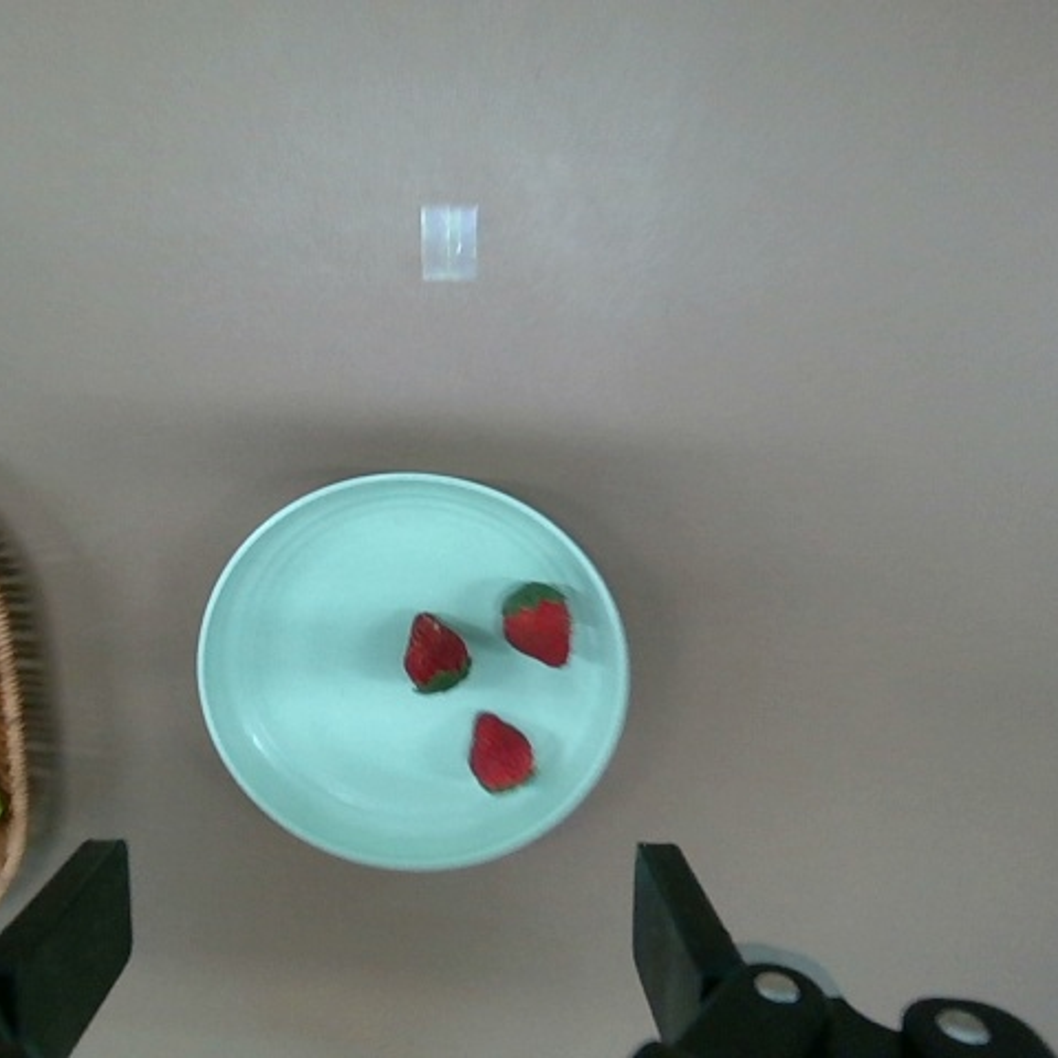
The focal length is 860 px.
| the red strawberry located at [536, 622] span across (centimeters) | 3.0 |
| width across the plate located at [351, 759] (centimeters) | 19.8 |
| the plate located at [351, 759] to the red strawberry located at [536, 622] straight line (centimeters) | 12.1 |
